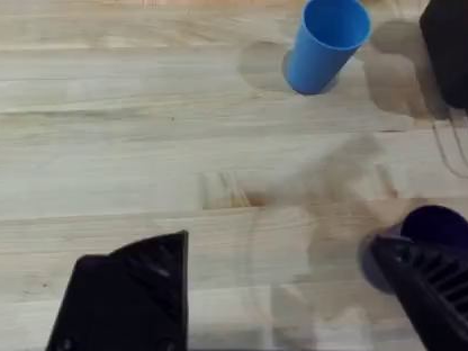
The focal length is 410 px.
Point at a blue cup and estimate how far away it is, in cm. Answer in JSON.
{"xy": [334, 28], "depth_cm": 49.1}
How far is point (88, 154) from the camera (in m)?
0.49
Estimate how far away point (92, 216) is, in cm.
46.9
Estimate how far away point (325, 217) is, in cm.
48.4
